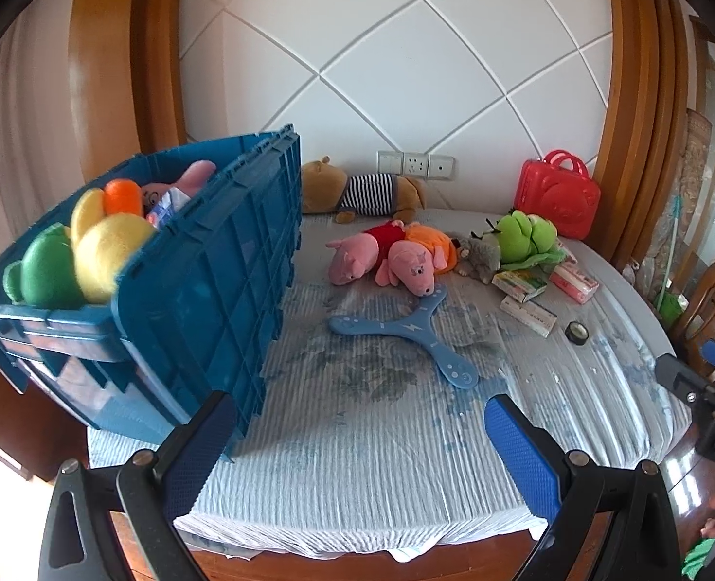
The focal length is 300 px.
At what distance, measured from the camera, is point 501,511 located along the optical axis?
0.882ft

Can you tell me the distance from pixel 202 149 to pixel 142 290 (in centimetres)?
57.3

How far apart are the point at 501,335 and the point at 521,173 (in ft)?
2.179

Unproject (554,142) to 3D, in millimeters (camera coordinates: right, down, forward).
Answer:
(712, -552, 818)

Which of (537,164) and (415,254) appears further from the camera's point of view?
(537,164)

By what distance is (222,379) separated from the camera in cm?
22.2

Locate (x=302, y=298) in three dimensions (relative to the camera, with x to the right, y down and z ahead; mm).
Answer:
(-107, 15, 581)

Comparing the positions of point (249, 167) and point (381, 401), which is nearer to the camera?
point (249, 167)

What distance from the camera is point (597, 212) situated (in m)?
0.864

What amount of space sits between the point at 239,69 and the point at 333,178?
0.480 m

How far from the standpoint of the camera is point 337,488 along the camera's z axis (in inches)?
12.06

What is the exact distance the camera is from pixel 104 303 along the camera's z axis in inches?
6.19

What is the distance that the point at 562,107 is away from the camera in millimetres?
726

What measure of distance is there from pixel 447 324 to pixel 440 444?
237 millimetres

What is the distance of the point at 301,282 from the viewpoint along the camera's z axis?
0.619 m

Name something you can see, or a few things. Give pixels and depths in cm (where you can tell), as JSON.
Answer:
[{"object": "yellow plush", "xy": [108, 256], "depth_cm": 14.8}, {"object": "green plush", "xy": [47, 271]}, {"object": "tabletop", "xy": [368, 466], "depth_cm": 33.1}]

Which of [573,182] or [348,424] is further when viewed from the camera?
[573,182]

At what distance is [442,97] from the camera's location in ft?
2.506
